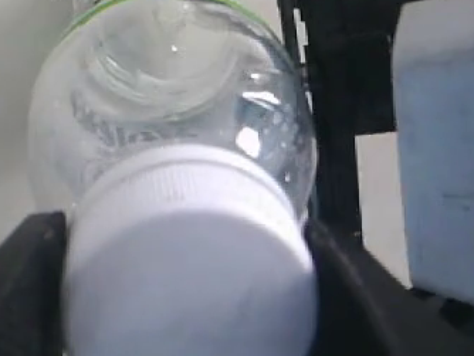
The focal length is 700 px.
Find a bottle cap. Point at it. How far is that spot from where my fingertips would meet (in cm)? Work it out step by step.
Where the fingertips would meet: at (193, 269), depth ≈ 12.0 cm
Bottle cap: at (155, 295), depth ≈ 8.9 cm
Ahead = object depth − fingertip depth = 8.9 − 12.0 = -3.1 cm
Right of the fingertips ≈ -0.5 cm
Down from the fingertips ≈ -0.5 cm
Total distance = √(ahead² + right² + down²) = √((-3.1)² + (-0.5)² + (-0.5)²) = 3.2 cm
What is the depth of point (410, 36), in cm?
16.7
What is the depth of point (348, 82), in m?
0.231
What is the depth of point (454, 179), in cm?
17.0
